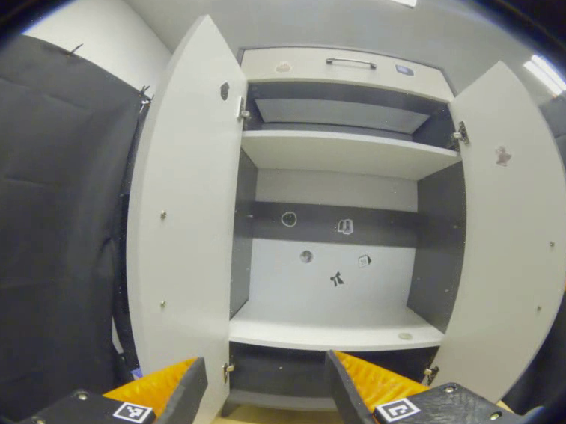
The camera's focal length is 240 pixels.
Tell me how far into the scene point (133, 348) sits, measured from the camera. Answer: 28.8 in.
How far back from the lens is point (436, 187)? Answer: 22.3 in.
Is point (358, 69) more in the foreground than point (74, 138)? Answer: Yes.
